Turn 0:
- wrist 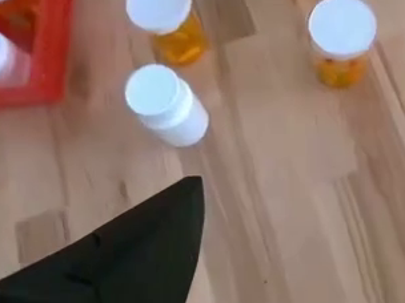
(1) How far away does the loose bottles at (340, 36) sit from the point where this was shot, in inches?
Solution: 10.4 inches.
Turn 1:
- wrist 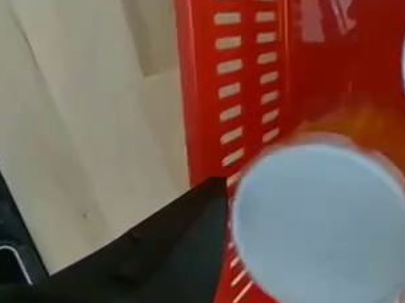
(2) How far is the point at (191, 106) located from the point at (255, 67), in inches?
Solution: 1.3 inches.
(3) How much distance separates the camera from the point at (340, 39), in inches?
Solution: 5.7 inches.
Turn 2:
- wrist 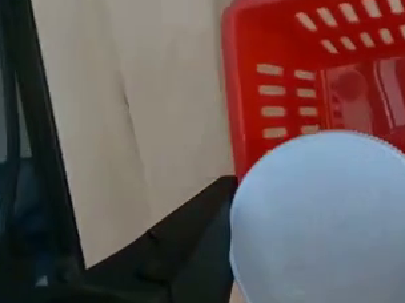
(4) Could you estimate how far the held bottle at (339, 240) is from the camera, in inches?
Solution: 3.3 inches.
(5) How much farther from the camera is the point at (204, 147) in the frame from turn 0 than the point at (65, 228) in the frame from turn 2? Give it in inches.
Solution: 3.6 inches.
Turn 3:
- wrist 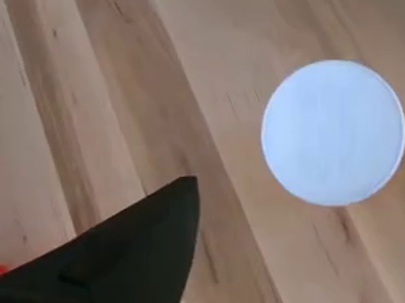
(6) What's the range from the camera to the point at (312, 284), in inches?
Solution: 7.4 inches.
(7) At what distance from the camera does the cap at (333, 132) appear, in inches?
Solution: 4.9 inches.
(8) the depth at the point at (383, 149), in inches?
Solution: 4.7 inches.
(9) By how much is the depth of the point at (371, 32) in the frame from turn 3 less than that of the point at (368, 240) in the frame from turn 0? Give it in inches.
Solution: 4.2 inches.
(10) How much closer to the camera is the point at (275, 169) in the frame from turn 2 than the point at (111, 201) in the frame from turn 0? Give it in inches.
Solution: 10.2 inches.
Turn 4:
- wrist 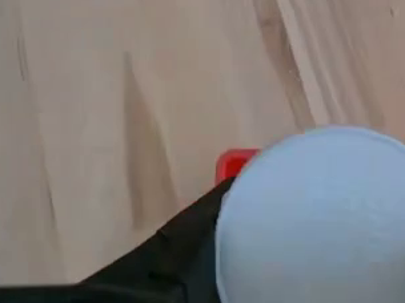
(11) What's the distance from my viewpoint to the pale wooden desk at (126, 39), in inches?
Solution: 11.6 inches.
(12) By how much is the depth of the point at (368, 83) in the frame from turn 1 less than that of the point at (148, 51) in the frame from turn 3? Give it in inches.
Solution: 3.6 inches.
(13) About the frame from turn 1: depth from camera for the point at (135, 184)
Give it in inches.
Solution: 8.2 inches.
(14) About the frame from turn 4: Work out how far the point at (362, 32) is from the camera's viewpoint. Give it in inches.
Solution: 9.5 inches.
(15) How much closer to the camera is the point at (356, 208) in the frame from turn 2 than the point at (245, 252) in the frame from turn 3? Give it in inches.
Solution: 4.7 inches.
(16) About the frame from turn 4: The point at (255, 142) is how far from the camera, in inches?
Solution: 10.2 inches.
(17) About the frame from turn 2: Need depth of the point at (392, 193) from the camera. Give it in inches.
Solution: 3.2 inches.
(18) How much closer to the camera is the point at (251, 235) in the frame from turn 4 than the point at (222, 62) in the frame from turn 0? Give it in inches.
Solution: 11.0 inches.
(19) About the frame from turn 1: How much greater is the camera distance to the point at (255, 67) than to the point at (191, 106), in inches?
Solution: 0.9 inches.
